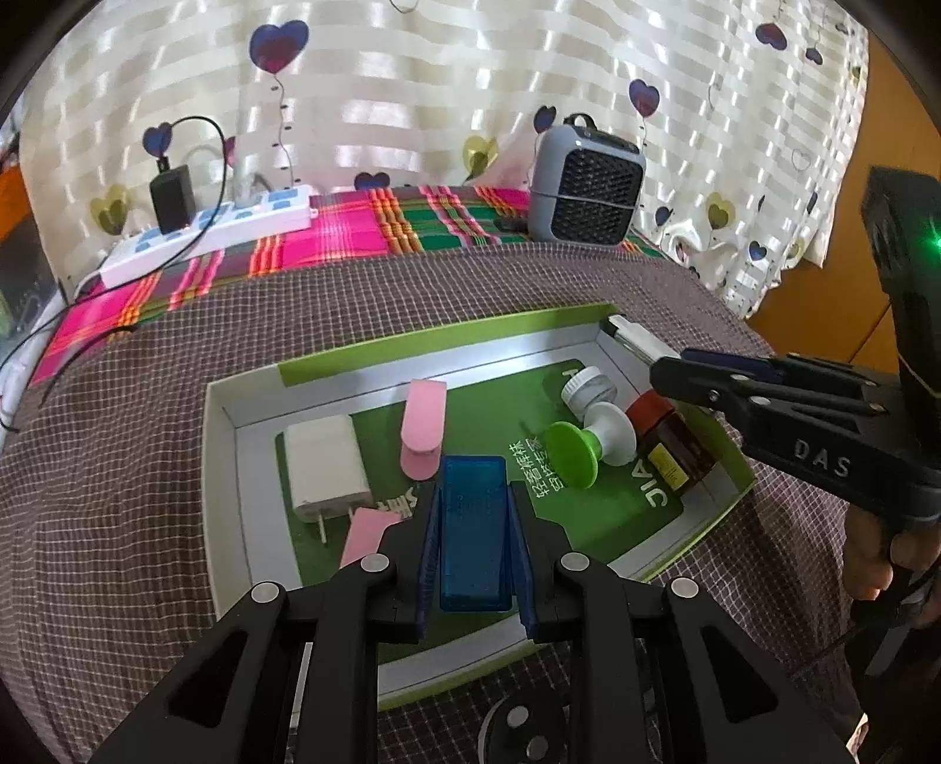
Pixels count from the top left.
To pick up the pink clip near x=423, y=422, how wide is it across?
around 18 mm
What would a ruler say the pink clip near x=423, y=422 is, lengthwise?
around 46 mm
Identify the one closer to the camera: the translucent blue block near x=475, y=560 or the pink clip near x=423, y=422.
the translucent blue block
